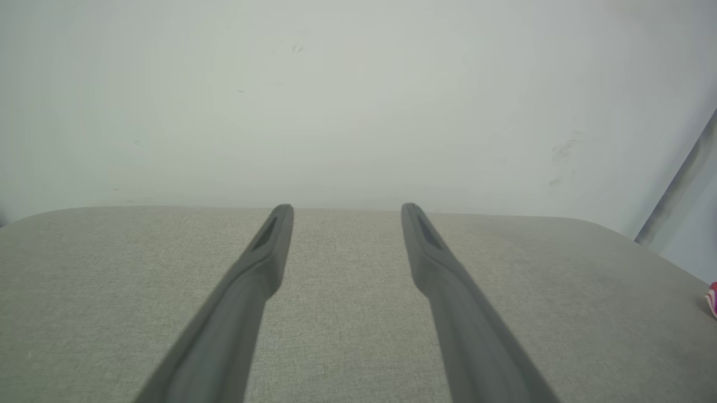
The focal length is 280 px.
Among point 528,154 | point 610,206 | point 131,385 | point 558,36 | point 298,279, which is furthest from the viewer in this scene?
point 610,206

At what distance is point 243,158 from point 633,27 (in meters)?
0.978

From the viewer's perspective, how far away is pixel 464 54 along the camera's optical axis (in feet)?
1.935

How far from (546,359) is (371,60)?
549mm

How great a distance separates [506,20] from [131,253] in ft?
2.536

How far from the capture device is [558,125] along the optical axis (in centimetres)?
71.2

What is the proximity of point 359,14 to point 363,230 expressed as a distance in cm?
41.4

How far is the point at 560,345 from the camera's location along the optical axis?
0.263m

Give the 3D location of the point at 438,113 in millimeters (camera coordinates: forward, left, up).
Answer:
(636, -187, 182)

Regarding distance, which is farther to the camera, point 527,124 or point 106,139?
point 527,124

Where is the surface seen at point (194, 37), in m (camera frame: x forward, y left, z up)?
(0.491, 0.298, 0.283)

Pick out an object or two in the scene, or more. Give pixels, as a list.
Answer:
- garment [712,298]

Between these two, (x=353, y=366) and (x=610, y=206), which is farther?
(x=610, y=206)

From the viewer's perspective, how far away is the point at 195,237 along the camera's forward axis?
0.357m

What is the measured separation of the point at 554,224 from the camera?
53.6 centimetres

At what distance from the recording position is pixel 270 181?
63.4 cm

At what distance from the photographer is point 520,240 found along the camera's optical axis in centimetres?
44.9

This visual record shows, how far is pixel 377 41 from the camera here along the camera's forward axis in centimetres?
54.8
